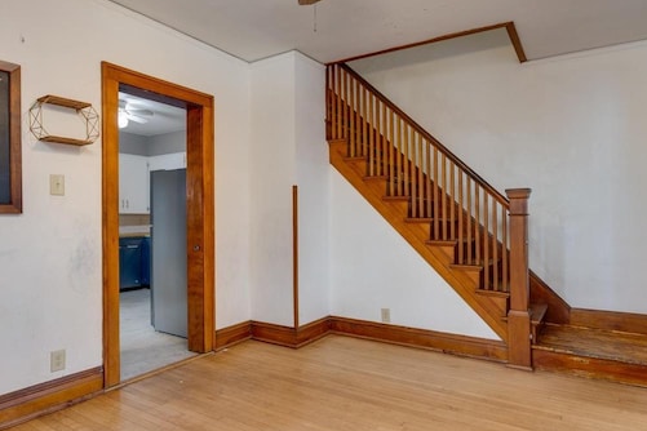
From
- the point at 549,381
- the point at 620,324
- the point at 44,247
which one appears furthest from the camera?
the point at 620,324

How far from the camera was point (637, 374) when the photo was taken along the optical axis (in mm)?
2920

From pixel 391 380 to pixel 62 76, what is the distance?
2993mm

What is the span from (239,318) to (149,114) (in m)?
3.37

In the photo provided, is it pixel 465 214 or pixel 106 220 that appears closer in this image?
pixel 106 220

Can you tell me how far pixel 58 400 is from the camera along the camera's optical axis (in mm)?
2494

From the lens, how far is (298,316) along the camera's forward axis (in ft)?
12.4

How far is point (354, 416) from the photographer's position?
248 cm

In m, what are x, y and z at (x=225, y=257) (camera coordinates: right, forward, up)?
(-0.89, 3.73, -0.38)

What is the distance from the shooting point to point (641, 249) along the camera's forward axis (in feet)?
12.1

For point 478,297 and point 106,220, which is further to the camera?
point 478,297

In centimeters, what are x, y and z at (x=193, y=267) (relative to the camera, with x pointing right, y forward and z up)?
(-113, 358, -45)

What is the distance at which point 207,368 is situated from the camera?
3211mm

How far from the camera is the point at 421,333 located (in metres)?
3.73

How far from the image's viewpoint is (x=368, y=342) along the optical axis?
12.9 ft

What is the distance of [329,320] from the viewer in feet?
13.8

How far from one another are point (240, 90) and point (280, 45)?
1.90ft

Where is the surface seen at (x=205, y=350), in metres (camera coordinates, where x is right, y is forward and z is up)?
(-1.00, 3.52, -1.15)

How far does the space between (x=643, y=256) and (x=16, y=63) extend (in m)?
4.85

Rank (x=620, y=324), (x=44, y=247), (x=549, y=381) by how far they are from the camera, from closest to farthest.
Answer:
(x=44, y=247) < (x=549, y=381) < (x=620, y=324)

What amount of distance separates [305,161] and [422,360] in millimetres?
2016

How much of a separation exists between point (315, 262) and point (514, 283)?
1.74 m
